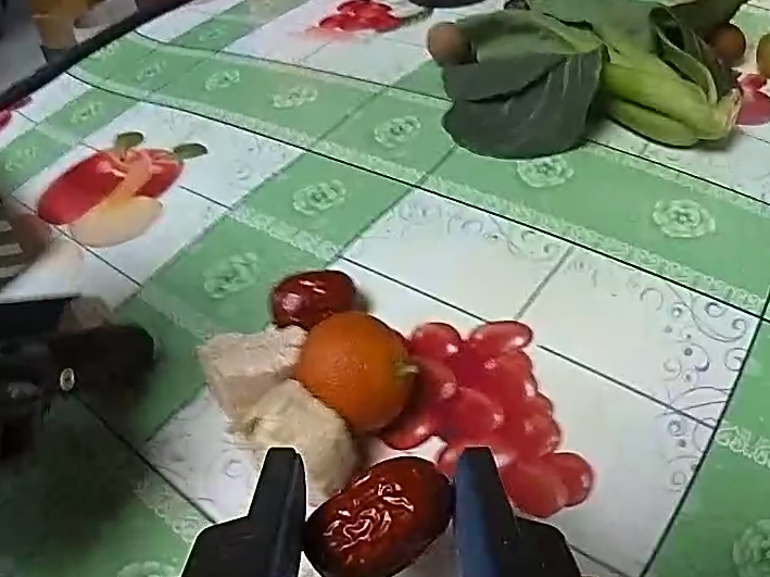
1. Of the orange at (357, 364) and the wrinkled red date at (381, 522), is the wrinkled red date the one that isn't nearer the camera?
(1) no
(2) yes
1
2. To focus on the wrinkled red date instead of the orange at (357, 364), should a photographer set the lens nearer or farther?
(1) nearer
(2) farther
1
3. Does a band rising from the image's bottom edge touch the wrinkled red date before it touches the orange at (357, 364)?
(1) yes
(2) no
1
